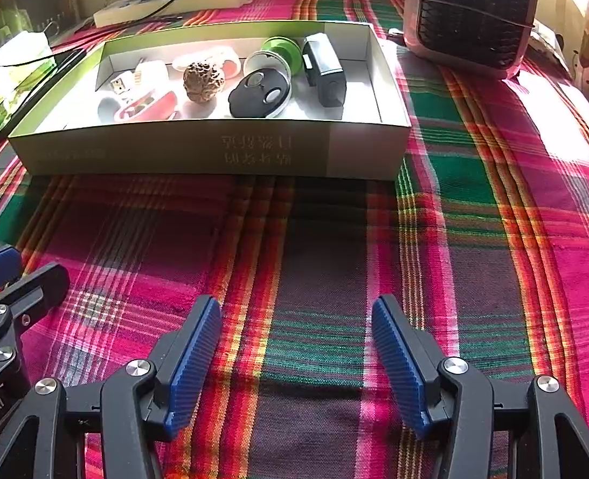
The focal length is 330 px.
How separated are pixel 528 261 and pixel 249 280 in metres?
0.14

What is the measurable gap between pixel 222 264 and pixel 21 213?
0.15 metres

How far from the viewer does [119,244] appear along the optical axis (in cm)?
14.6

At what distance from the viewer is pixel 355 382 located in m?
0.11

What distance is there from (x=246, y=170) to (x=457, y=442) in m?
0.15

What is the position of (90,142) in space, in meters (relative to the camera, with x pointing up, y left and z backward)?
(0.051, 0.112, -0.151)

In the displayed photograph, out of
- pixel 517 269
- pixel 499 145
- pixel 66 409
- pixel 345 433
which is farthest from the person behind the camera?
pixel 499 145

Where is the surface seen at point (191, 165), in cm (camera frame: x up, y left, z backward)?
(3.7, 5.3, -16.2)

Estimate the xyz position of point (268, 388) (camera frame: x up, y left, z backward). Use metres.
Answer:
(-0.053, 0.009, -0.110)

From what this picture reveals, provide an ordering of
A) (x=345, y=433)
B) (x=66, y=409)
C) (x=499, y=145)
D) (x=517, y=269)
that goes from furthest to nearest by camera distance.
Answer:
1. (x=499, y=145)
2. (x=517, y=269)
3. (x=345, y=433)
4. (x=66, y=409)

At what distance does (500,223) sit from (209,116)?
0.606 feet

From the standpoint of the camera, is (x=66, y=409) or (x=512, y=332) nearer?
(x=66, y=409)

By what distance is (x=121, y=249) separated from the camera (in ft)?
0.47

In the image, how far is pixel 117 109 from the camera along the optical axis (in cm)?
18.1

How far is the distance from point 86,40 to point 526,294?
0.58 m

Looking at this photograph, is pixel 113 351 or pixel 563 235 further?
pixel 563 235

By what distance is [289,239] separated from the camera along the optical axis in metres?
0.15

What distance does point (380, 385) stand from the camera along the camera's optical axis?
4.30 inches

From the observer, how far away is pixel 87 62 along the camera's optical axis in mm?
213

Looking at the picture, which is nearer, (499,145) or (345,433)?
(345,433)

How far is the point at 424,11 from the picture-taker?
0.698 feet

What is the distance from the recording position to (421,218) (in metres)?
0.15

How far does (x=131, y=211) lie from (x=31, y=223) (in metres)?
0.07
